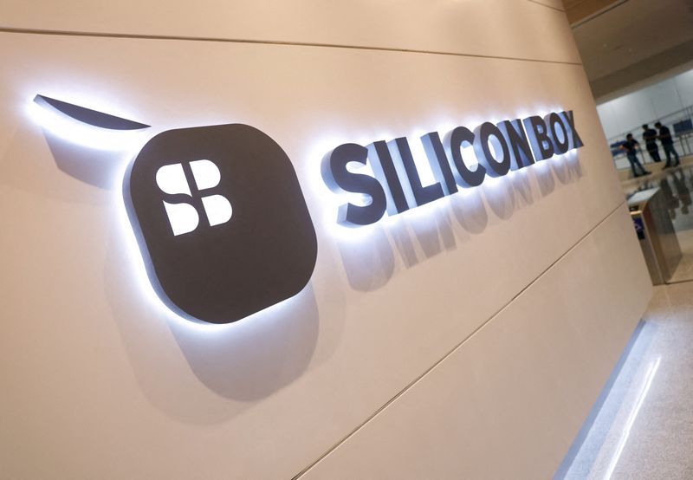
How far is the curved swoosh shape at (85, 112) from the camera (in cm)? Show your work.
Opposite edges: (34, 98), (145, 128)
Actual size ~ 29.2 cm
Size in pixels = sqrt((145 - 34)**2 + (128 - 98)**2) = 115 px
Focal length ~ 520 px
Distance from the camera = focal length * actual size / size in pixels = 520 * 29.2 / 115 = 132.0 cm
